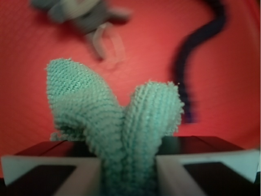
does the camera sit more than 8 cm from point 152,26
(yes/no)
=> Yes
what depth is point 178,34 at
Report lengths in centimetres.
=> 16.0
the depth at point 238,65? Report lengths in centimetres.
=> 17.6
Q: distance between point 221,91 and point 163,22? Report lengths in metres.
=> 0.115
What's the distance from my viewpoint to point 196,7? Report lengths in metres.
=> 0.166
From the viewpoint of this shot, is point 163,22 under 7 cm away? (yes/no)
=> No
